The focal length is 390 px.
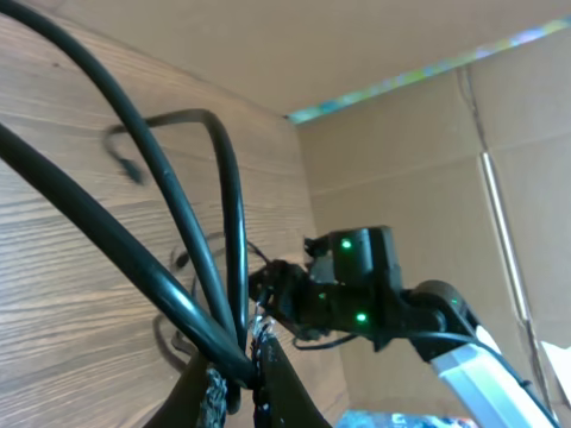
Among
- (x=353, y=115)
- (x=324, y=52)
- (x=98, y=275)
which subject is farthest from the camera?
(x=353, y=115)

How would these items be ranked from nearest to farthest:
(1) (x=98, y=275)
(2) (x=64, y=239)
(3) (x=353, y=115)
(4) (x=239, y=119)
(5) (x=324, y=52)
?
(2) (x=64, y=239) < (1) (x=98, y=275) < (5) (x=324, y=52) < (4) (x=239, y=119) < (3) (x=353, y=115)

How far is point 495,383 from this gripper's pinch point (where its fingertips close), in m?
0.394

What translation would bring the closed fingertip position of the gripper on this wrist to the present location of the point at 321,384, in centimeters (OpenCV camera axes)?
(9.6, 37.8, 84.6)

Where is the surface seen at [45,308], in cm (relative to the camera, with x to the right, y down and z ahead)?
(-26.5, 10.5, 40.3)

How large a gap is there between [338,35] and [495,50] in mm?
424

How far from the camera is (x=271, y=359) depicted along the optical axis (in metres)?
0.075

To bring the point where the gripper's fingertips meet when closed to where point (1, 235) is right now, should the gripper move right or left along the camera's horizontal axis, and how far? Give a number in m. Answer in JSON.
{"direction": "left", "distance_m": 0.287}

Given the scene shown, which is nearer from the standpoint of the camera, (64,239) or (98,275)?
(64,239)

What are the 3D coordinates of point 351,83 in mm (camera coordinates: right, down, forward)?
(157, -314, 950)

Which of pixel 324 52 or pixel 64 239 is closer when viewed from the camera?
pixel 64 239

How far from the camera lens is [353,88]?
38.80 inches

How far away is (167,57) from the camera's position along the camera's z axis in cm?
65.6

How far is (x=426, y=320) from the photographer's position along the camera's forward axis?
1.308ft

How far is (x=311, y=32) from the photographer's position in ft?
2.287

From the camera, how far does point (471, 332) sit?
0.403 m

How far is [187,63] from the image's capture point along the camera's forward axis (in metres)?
0.694

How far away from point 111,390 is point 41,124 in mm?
336

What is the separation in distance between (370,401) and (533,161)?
2.296ft

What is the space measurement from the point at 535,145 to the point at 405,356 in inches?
22.43

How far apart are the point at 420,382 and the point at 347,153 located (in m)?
0.608

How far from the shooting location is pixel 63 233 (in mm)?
439

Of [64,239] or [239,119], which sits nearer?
[64,239]

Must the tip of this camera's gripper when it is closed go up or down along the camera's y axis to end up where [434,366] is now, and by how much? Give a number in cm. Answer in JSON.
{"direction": "down", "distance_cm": 12.4}

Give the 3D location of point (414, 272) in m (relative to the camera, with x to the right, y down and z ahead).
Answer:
(0.316, 0.146, 0.989)

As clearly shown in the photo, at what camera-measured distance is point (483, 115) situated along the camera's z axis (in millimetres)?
922

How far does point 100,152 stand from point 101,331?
237 mm
